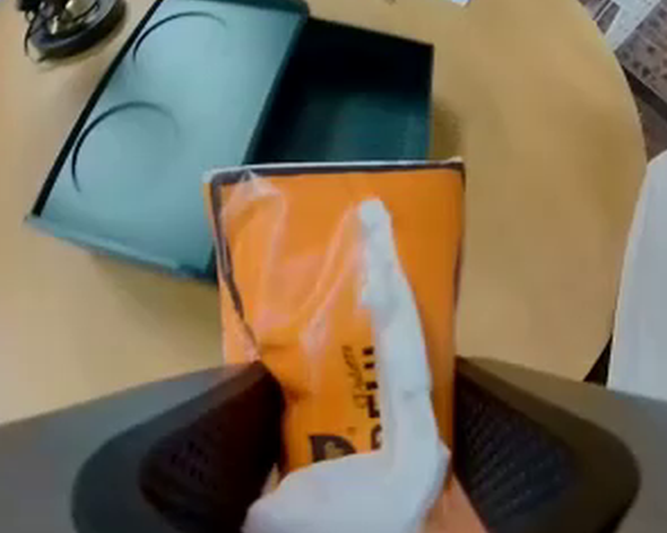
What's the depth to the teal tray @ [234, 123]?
23.4cm

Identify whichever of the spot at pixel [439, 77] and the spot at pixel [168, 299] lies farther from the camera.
The spot at pixel [439, 77]

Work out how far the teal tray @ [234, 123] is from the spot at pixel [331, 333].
21.0cm

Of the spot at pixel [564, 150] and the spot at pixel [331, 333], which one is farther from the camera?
The spot at pixel [564, 150]

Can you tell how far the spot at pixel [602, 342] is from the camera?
30.1cm

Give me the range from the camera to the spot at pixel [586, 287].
30.9cm

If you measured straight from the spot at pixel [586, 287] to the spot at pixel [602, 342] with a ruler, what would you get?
6.0cm

